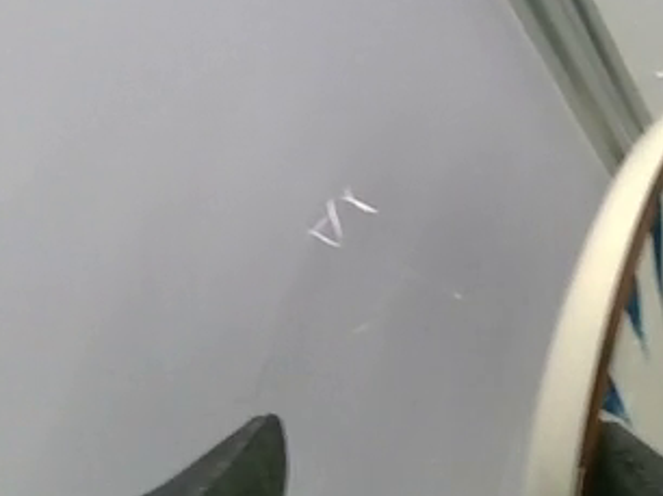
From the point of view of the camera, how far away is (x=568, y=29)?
0.475m

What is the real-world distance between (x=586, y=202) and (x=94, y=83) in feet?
1.168

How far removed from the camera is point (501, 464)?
18.38 inches

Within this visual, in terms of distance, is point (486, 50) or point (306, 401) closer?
point (306, 401)

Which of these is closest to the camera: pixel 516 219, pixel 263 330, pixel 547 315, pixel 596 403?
pixel 596 403

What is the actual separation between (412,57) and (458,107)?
0.042 meters

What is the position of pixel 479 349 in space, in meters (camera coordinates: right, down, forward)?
(0.080, 0.055, 0.445)

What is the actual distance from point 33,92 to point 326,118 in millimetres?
123

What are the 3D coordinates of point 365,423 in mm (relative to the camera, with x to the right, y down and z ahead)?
(15, 78, 373)

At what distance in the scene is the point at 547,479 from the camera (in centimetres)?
12.2

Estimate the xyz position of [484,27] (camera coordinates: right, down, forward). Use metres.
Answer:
(0.078, -0.112, 0.434)

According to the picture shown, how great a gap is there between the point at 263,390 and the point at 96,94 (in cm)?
12.3

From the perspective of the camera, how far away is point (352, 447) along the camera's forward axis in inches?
14.47

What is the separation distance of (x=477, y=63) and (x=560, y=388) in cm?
32.7

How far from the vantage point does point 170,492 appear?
0.350 feet

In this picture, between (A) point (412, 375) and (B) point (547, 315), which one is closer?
(A) point (412, 375)

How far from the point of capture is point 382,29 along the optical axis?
1.222ft

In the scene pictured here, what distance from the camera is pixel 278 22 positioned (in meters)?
0.326

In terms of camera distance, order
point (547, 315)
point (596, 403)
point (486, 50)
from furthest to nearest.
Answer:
1. point (547, 315)
2. point (486, 50)
3. point (596, 403)

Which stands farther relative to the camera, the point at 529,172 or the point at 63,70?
the point at 529,172

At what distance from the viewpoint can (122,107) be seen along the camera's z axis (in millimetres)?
279

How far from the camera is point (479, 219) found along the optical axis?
43.9 cm

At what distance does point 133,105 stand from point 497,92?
0.739 ft
